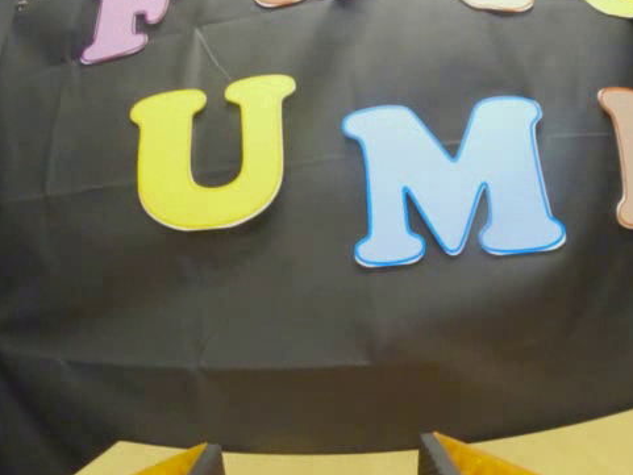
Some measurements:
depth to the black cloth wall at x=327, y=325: 82.8 cm
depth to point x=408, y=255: 84.0 cm
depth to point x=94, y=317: 90.0 cm
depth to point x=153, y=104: 100.9 cm
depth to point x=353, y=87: 95.5 cm
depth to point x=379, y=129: 91.1 cm
